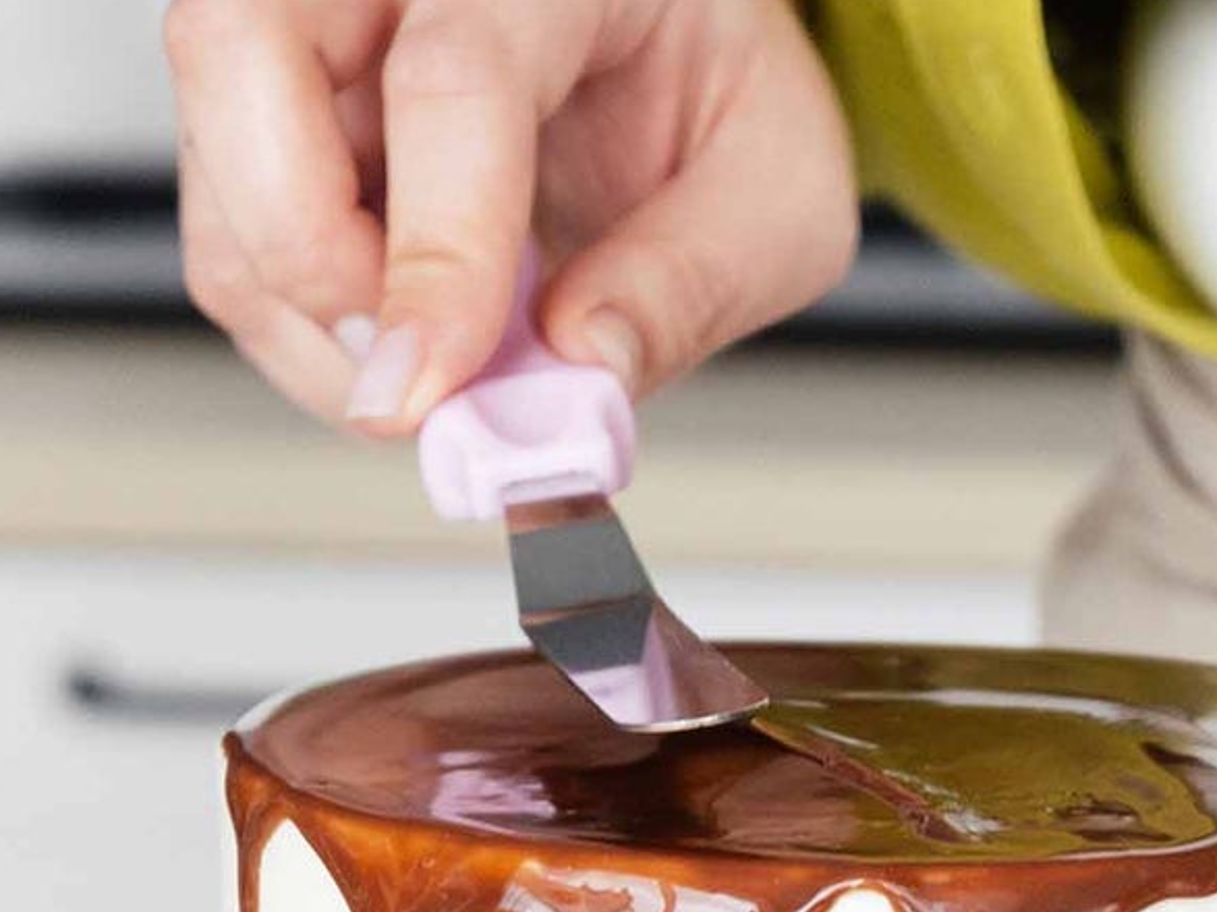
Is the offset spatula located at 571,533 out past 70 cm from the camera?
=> yes
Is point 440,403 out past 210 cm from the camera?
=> no
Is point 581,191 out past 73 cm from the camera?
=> yes
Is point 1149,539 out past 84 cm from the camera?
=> yes
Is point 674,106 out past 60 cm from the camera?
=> yes
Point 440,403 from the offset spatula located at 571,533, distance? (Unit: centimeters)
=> 2.7
